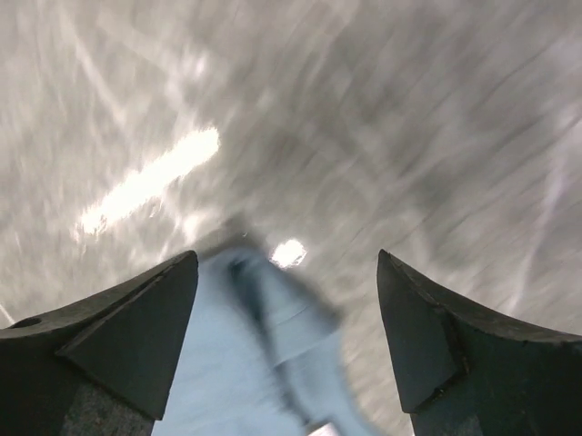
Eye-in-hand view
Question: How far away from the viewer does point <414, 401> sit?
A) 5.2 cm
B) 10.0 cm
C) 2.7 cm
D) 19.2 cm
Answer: B

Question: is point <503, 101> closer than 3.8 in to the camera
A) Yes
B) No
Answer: B

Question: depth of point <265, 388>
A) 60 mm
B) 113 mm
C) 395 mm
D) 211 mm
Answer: D

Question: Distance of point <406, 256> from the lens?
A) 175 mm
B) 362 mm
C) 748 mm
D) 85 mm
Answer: A

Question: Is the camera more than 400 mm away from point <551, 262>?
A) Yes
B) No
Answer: B

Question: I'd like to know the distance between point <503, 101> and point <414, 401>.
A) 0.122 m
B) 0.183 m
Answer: A

